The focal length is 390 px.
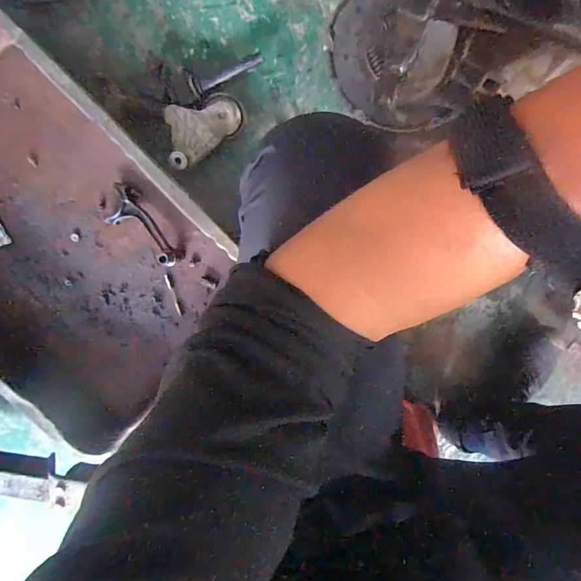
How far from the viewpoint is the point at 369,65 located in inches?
22.47

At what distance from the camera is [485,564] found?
390mm

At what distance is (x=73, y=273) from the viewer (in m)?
0.734

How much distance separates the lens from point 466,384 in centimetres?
66.7

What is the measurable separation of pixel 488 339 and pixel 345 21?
22.09 inches

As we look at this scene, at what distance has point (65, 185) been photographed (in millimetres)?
722

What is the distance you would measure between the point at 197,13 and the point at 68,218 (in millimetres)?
411

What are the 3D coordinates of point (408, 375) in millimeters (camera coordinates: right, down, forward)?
(206, 145, 671)

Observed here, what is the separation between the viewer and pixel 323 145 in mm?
231

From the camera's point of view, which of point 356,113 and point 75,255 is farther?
point 75,255

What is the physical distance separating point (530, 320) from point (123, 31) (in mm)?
818

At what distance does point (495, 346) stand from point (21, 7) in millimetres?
951

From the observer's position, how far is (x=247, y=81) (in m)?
0.636

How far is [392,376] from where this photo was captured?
0.667 metres

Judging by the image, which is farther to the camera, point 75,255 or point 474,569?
point 75,255

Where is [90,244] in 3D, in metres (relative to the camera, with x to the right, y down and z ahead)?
(-0.347, -0.082, 0.724)

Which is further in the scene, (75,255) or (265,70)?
(75,255)

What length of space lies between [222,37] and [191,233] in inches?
12.72

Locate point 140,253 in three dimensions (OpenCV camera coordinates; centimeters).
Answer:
(-25.8, -6.7, 71.5)

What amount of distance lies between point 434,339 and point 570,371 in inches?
9.15

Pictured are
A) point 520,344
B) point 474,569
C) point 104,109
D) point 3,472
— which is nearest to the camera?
point 474,569

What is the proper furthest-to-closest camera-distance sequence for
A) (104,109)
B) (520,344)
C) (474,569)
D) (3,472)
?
1. (3,472)
2. (520,344)
3. (104,109)
4. (474,569)

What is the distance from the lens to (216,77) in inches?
25.00
